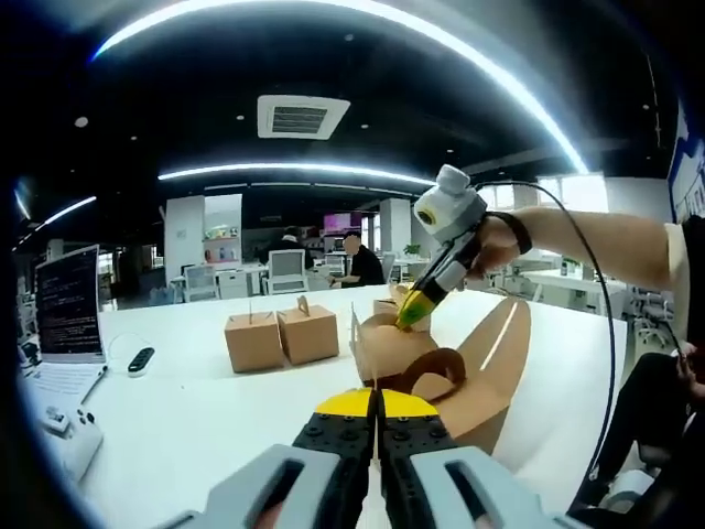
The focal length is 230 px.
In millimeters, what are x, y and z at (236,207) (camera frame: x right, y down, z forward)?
(-2321, -1336, 3414)

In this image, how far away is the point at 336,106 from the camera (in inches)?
71.76

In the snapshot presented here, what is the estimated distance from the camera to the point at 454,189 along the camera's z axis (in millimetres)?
236

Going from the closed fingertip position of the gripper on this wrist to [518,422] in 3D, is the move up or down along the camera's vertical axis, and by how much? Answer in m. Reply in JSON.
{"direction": "down", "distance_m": 0.118}

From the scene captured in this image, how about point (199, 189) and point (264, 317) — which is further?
point (199, 189)

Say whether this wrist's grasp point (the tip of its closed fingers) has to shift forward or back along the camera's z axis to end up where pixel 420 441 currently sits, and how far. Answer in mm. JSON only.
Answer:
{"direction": "back", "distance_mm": 59}

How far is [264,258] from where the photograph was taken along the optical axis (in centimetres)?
267.3

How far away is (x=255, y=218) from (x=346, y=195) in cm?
234.3

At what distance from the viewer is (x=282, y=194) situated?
487.2 cm

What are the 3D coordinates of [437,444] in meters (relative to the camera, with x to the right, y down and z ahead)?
(0.023, 0.054, 0.063)

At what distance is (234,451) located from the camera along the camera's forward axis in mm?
172

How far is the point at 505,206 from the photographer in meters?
4.303

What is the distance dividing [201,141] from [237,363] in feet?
10.444

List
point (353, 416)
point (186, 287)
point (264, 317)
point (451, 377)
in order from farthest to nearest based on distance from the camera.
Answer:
point (186, 287), point (264, 317), point (451, 377), point (353, 416)

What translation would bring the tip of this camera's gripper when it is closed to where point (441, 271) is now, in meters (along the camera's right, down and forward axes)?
(0.081, -0.065, 0.124)

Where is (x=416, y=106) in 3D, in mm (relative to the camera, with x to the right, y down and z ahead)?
(517, -1958, 1973)

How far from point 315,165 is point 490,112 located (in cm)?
286.1

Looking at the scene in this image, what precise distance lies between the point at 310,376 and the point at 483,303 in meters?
0.713

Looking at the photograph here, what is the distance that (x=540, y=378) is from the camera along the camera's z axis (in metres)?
0.285

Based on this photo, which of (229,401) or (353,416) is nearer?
(353,416)

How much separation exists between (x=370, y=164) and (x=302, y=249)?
2.193 meters

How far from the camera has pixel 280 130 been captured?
215.2 centimetres

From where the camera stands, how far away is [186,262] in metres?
3.842

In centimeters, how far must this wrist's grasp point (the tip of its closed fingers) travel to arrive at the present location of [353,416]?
4.1

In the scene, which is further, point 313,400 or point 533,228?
point 313,400

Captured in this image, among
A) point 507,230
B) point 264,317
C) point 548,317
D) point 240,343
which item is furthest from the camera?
point 548,317

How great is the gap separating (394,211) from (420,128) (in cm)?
341.8
